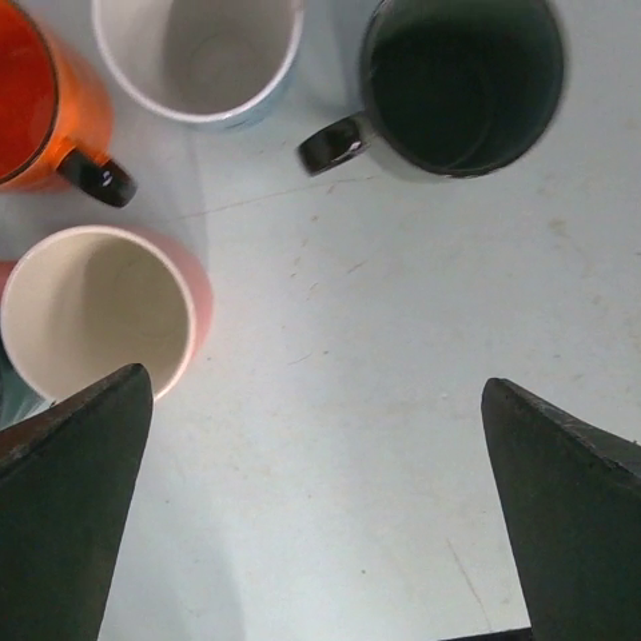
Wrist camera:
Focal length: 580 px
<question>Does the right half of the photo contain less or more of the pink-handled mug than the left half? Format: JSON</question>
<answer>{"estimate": "less"}</answer>
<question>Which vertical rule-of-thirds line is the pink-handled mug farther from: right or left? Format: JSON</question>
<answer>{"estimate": "right"}</answer>
